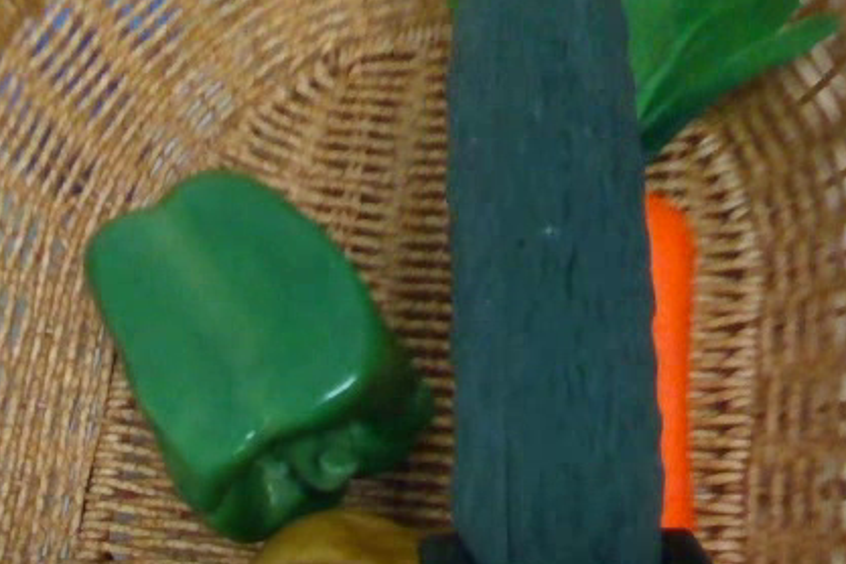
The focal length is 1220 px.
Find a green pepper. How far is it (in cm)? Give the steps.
Position in the image: (252, 354)
Endpoints: (168, 192), (335, 500)
Size in the image = sqrt((335 - 168)^2 + (500 - 192)^2) = 350 px
Actual size ≈ 8.2 cm
Depth = focal length * actual size / size in the image = 1220 * 8.2 / 350 = 28.6 cm
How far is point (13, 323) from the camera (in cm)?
33.3
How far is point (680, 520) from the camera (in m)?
0.264
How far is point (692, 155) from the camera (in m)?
0.319
